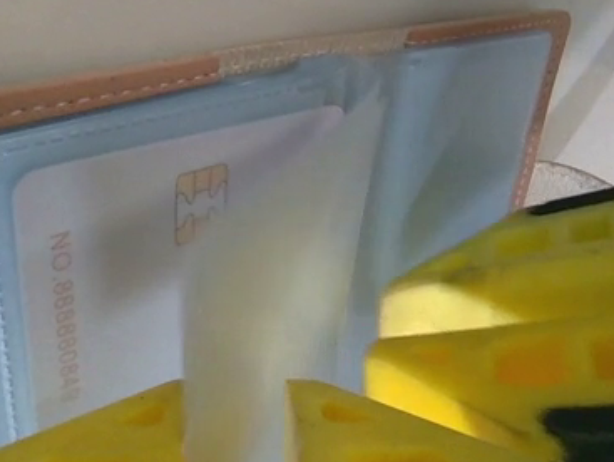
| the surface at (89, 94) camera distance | 3 in. |
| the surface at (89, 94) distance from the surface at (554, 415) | 3 in. |
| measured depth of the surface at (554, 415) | 3 in. |
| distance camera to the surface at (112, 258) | 4 in. |
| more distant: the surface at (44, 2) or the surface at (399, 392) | The surface at (399, 392). |
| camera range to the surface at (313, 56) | 4 in. |
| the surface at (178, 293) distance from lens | 4 in. |
